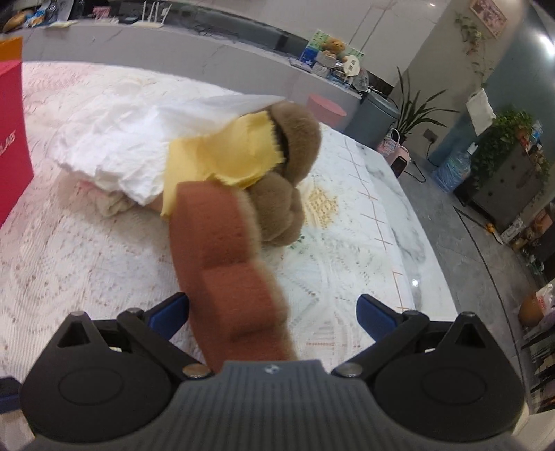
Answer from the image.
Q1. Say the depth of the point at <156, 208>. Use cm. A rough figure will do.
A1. ~19 centimetres

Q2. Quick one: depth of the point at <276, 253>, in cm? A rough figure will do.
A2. ~23 centimetres

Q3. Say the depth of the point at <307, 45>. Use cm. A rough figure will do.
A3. ~142 centimetres

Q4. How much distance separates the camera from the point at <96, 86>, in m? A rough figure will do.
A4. ~0.30 metres

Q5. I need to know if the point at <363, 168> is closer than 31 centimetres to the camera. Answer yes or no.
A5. No

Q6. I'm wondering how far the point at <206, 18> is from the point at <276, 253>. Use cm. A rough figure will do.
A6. ~183 centimetres

